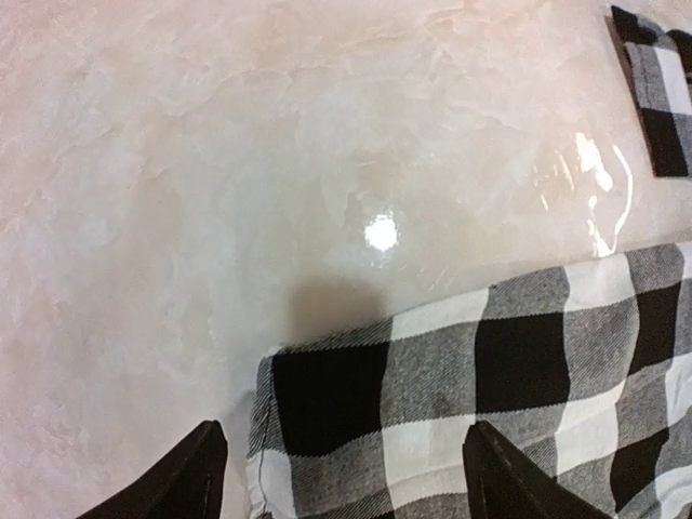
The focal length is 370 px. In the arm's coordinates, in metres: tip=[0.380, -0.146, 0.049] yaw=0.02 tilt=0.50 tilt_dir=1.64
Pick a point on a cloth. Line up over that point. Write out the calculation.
Cloth: pixel (570, 357)
Where the gripper would land: (346, 405)
Error right in the image ~ 0.093 m
Error up in the image ~ 0.012 m
Image right, in the arm's axes = (cos(yaw), sin(yaw)) = (cos(0.02), sin(0.02)) = (1.000, 0.020)
Image up, in the arm's axes = (-sin(yaw), cos(yaw)) = (-0.020, 1.000)
Move = error right * image right + error up * image up = 0.093 * (1.000, 0.020) + 0.012 * (-0.020, 1.000) = (0.093, 0.014) m
Goal = tip + move = (0.380, -0.146) + (0.093, 0.014) = (0.473, -0.132) m
Distance to move = sqrt(0.093**2 + 0.014**2) = 0.094 m
Lined up before the move (within 0.02 m)? 0.094 >= 0.02, so no
